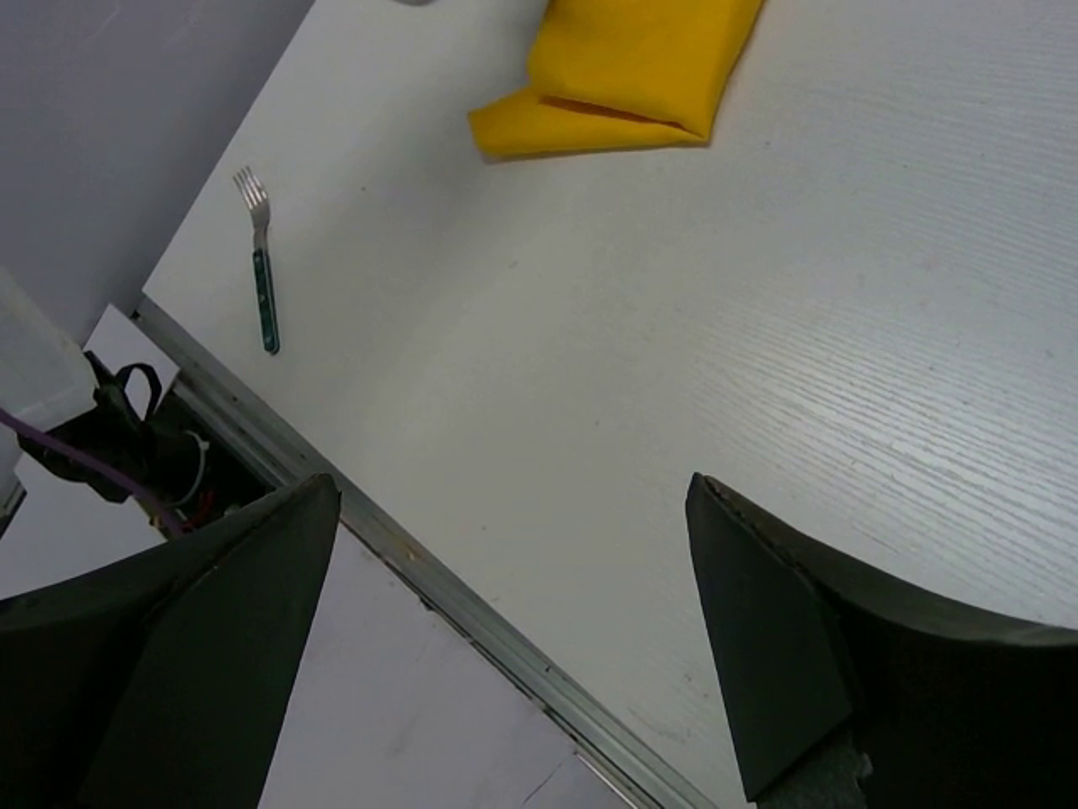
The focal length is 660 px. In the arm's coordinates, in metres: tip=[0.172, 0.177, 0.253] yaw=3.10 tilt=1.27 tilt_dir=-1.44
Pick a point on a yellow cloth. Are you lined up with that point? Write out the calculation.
Yellow cloth: at (627, 75)
Spot straight below the gripper: (743, 581)
Offset right in the image ≈ -0.038 m
Offset up in the image ≈ 0.336 m
Image right, in the arm's axes = (cos(yaw), sin(yaw)) = (cos(3.10), sin(3.10)) = (-0.999, 0.042)
Image up, in the arm's axes = (-sin(yaw), cos(yaw)) = (-0.042, -0.999)
Move = offset right * image right + offset up * image up = -0.038 * (-0.999, 0.042) + 0.336 * (-0.042, -0.999) = (0.024, -0.337) m
New position = tip + move = (0.172, 0.177) + (0.024, -0.337) = (0.196, -0.160) m
Distance to move = sqrt(0.024^2 + (-0.337)^2) = 0.338 m
Lined up (within 0.02 m)? 0.338 >= 0.02, so no
